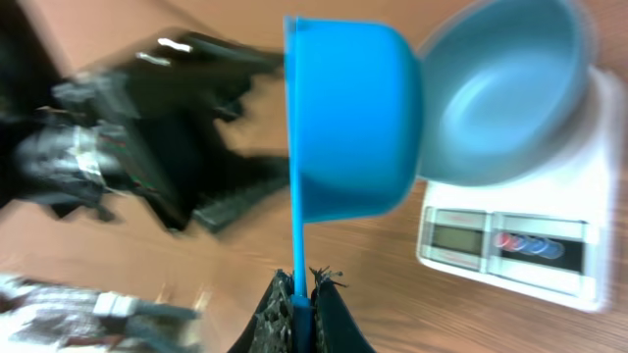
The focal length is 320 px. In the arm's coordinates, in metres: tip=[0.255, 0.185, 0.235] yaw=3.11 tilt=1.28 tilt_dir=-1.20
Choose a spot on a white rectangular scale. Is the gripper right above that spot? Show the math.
White rectangular scale: at (515, 234)
Spot straight below the gripper: below the image
Error right in the image ≈ -0.013 m
Error up in the image ≈ 0.093 m
Image right, in the arm's axes = (cos(yaw), sin(yaw)) = (cos(3.11), sin(3.11)) = (-1.000, 0.032)
Image up, in the arm's axes = (-sin(yaw), cos(yaw)) = (-0.032, -1.000)
Move = error right × image right + error up × image up = -0.013 × (-1.000, 0.032) + 0.093 × (-0.032, -1.000) = (0.010, -0.093) m
Target = tip + move = (0.255, 0.185) + (0.010, -0.093) = (0.265, 0.092) m
Length of the move = √(0.010² + (-0.093)²) = 0.094 m
Lined up (within 0.02 m)? 0.094 ≥ 0.02, so no
